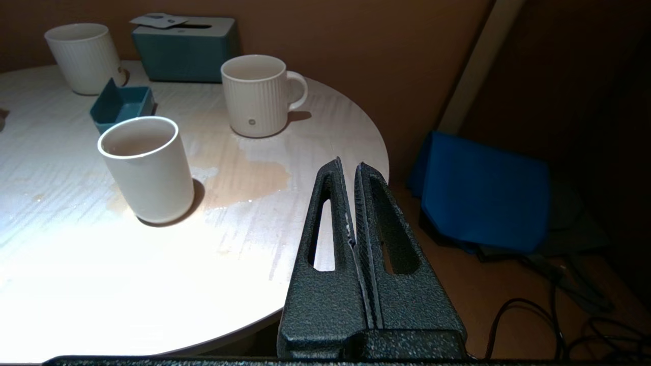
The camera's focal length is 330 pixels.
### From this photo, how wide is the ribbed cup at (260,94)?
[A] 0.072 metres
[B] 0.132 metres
[B]

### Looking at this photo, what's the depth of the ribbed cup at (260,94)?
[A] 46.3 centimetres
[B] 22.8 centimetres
[A]

